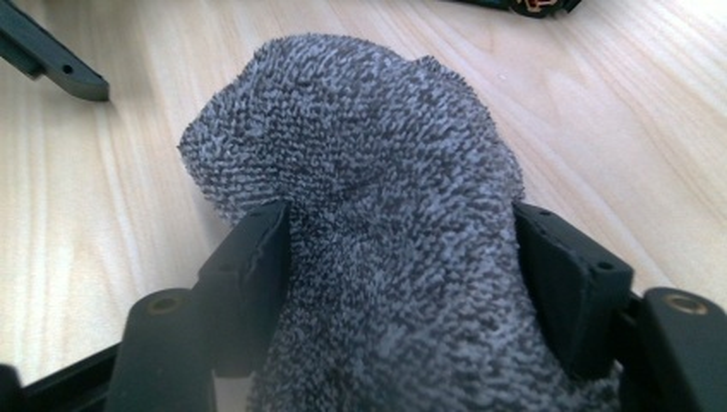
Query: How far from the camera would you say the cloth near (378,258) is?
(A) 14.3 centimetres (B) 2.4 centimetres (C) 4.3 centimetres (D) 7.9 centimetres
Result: D
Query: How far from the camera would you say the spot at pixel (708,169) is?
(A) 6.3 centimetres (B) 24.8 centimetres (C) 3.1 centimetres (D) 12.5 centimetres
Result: D
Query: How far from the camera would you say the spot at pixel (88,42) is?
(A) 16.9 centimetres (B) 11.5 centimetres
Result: A
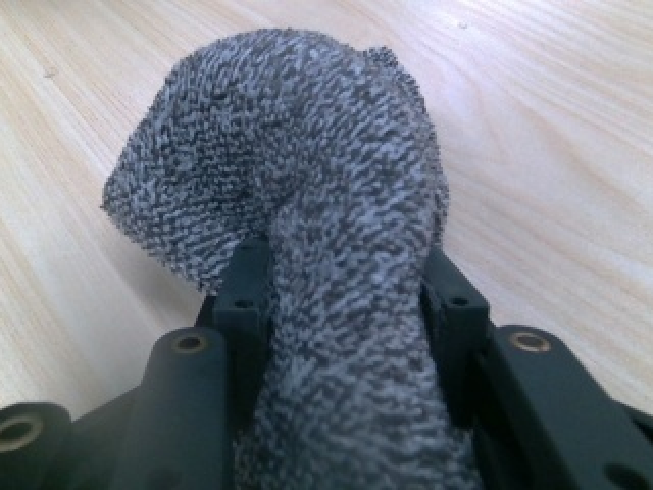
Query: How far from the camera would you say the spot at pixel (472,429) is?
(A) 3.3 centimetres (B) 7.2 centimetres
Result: B
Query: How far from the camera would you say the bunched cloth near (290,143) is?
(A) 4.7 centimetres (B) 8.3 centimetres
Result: B
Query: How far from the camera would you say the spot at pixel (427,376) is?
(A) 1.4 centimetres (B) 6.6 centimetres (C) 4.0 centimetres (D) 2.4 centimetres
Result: B
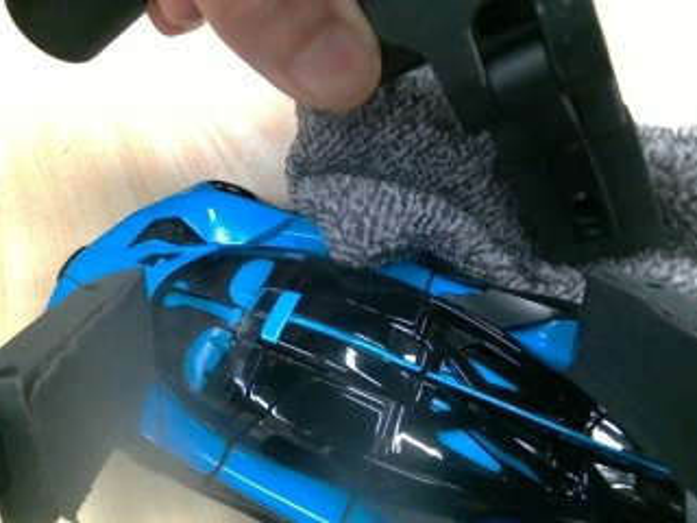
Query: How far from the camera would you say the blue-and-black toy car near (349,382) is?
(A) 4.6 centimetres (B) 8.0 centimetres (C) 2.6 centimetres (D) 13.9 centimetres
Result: B
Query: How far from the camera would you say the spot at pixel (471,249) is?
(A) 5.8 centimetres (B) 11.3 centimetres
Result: B
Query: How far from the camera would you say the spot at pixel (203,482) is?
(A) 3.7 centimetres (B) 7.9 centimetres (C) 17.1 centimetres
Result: B
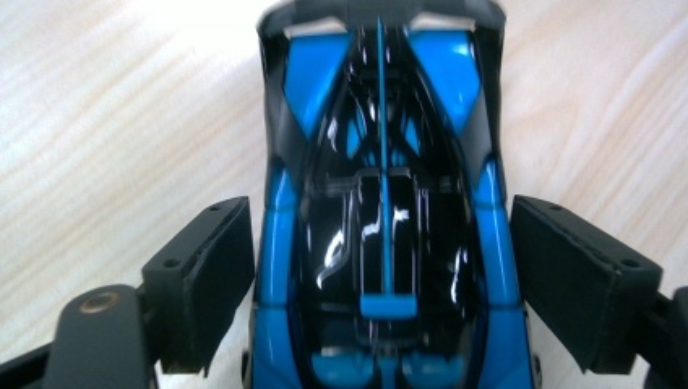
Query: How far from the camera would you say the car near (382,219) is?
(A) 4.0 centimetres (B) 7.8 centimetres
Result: B
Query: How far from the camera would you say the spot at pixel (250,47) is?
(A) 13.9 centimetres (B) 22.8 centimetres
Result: A
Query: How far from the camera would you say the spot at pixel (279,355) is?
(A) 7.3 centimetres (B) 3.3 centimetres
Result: A
